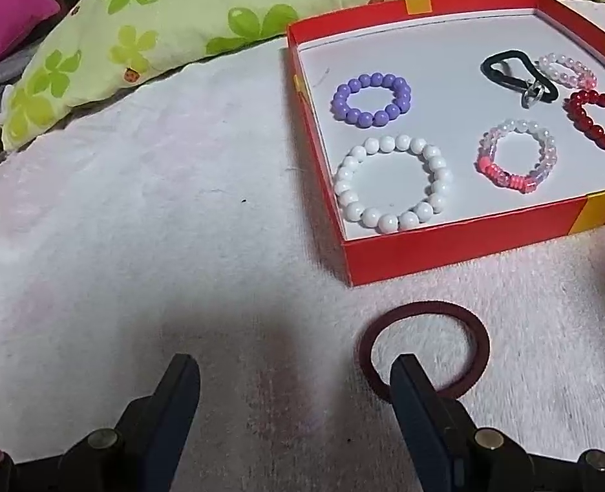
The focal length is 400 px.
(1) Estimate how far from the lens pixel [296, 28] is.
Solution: 319 millimetres.
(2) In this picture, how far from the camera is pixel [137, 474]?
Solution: 66 millimetres.
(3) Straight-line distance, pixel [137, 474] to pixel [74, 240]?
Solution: 231 millimetres.
